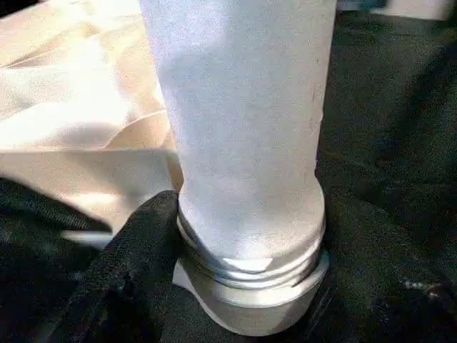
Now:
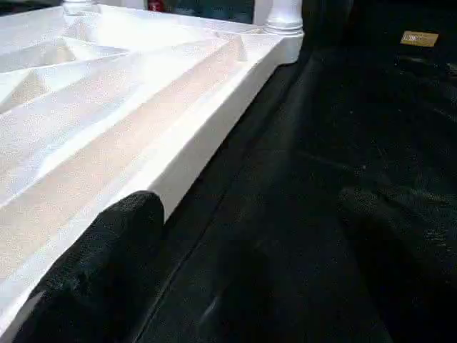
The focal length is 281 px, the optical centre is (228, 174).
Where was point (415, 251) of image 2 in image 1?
on the gripper
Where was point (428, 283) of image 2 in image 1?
on the gripper
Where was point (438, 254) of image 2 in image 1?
on the gripper
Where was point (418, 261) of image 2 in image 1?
on the gripper
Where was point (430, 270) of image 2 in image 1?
on the gripper
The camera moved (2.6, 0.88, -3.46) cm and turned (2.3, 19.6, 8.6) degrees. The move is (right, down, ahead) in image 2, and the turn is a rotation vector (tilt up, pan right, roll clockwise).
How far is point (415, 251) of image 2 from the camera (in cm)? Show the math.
Match in image 1: it moves with the camera, so can't triangulate
Estimated depth: about 7.0 cm
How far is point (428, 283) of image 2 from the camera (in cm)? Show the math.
Match in image 1: it moves with the camera, so can't triangulate
Estimated depth: about 6.7 cm
